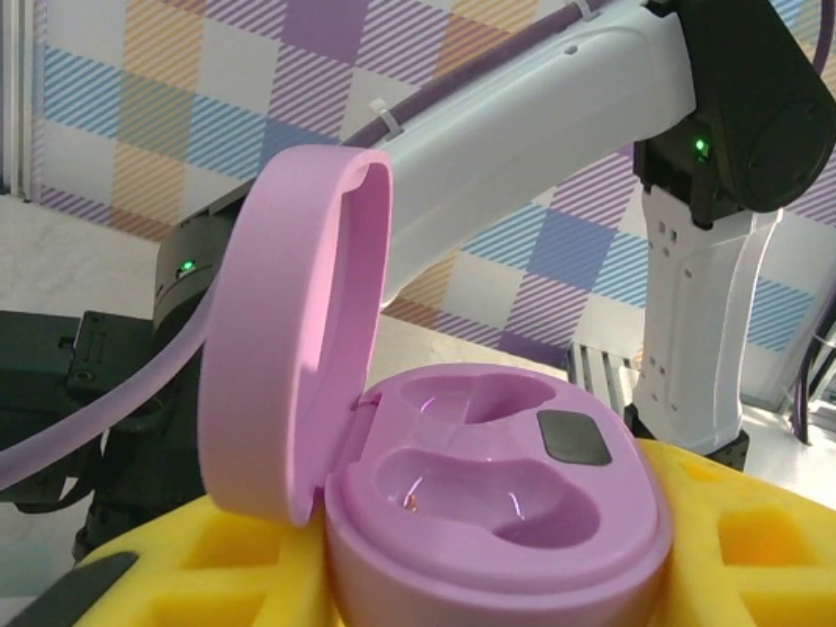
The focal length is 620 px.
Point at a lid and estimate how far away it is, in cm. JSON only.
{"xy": [293, 314], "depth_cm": 5.5}
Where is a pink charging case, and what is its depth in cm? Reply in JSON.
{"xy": [486, 494], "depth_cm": 7.2}
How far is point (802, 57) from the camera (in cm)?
25.5
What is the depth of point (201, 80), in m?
0.710
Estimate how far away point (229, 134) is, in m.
0.733
